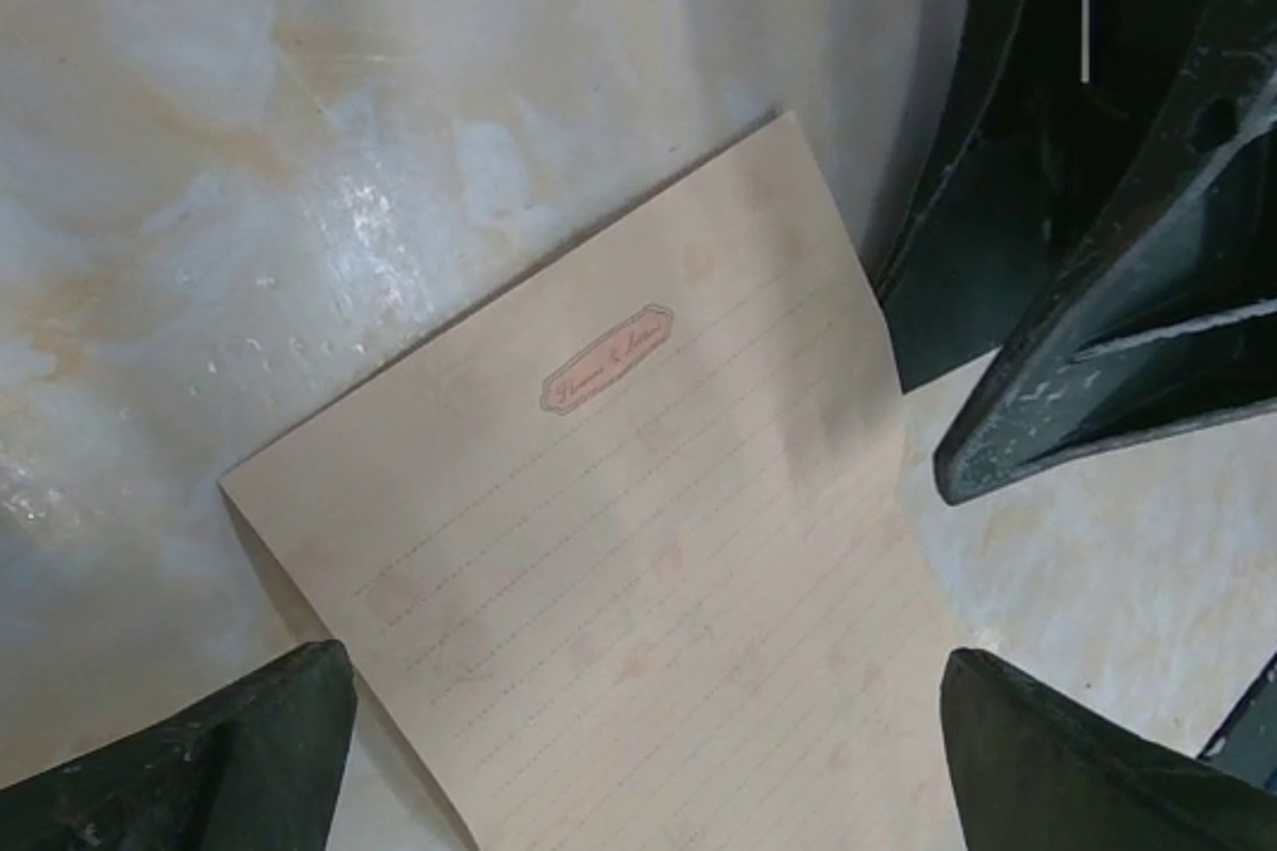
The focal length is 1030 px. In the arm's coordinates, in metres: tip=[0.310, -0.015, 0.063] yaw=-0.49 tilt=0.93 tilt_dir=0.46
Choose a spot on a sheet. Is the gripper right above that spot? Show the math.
Sheet: at (583, 526)
Where the gripper would land: (466, 613)
Gap right in the image ~ 0.026 m
Gap up in the image ~ 0.014 m
Image right, in the arm's axes = (cos(yaw), sin(yaw)) = (cos(-0.49), sin(-0.49)) = (0.882, -0.471)
Image up, in the arm's axes = (-sin(yaw), cos(yaw)) = (0.471, 0.882)
Move = gap right * image right + gap up * image up = 0.026 * (0.882, -0.471) + 0.014 * (0.471, 0.882) = (0.030, 0.000) m
Goal = tip + move = (0.310, -0.015) + (0.030, 0.000) = (0.340, -0.015) m
Length of the move = sqrt(0.030**2 + 0.000**2) = 0.030 m
Lined up (within 0.02 m)? 0.030 >= 0.02, so no
